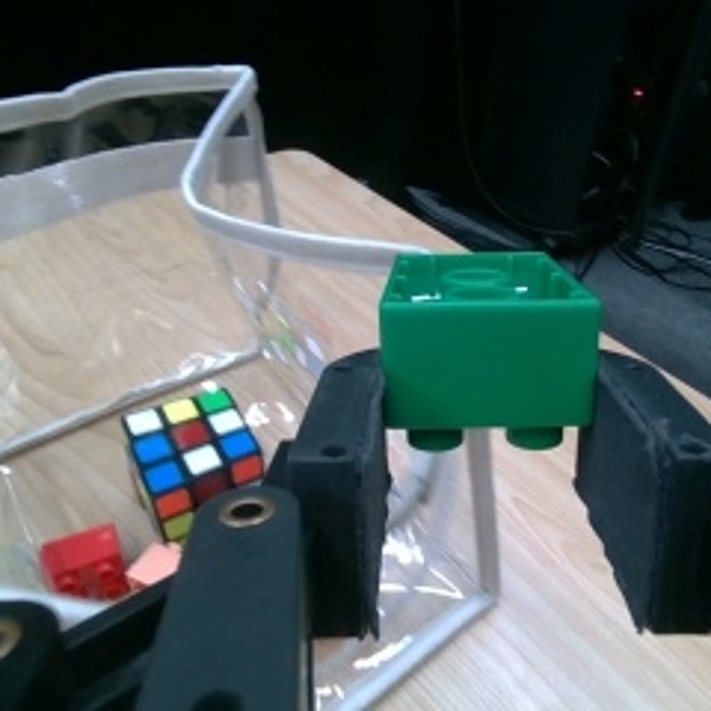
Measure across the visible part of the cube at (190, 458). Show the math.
True size ≈ 5.7 cm
Edge pixels: (137, 487), (247, 428)
Apparent size = √((247 - 137)² + (487 - 428)²) = 125 px
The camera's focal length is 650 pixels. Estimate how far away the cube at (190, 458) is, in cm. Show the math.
Depth = focal length · true size / apparent size = 650 · 5.7 / 125 = 29.6 cm
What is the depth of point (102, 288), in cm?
50.0
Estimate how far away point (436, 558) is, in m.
0.348
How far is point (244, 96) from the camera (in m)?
0.300
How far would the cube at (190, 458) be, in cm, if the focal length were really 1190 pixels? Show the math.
Depth = focal length · true size / apparent size = 1190 · 5.7 / 125 = 54.3 cm
